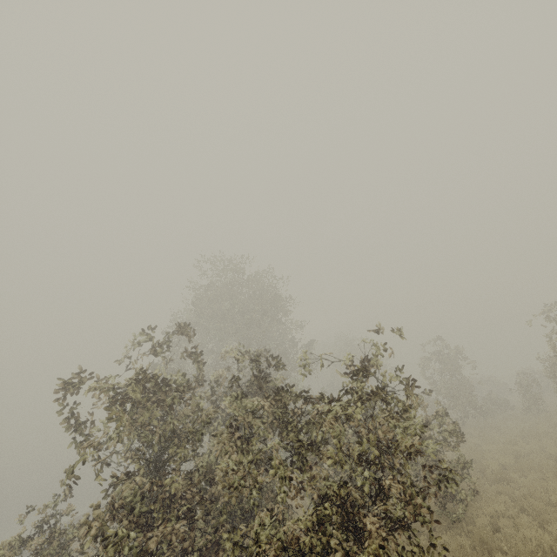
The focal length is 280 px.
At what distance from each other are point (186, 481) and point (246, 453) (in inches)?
86.7

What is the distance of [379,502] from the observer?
5566mm

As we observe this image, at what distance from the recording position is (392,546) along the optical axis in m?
4.81

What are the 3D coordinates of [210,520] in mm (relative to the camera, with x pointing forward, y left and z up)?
(8641, 2120, -7493)

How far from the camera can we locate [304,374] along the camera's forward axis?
6918 mm

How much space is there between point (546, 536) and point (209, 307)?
19.7m

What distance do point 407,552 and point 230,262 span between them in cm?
1967

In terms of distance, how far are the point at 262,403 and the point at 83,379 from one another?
15.3 feet

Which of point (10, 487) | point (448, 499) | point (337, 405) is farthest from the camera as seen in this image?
point (10, 487)

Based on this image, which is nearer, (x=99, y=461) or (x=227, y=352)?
(x=99, y=461)

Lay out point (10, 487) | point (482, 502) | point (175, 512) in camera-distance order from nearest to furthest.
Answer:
point (175, 512) → point (482, 502) → point (10, 487)

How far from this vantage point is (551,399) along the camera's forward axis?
80.8ft

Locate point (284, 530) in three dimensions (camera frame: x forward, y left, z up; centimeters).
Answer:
(498, -10, -451)

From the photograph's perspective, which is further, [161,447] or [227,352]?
[227,352]

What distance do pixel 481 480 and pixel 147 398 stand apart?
13.4 metres

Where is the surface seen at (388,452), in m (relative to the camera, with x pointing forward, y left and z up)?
(5.40, -2.13, -3.37)

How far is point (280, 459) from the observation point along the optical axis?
16.7 ft

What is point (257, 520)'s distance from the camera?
5355 mm

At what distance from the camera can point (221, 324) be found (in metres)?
21.2

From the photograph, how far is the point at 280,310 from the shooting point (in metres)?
22.4

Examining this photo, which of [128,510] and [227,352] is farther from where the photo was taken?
[227,352]

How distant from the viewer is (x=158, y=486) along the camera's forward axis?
702 cm

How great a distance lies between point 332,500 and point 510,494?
929 centimetres
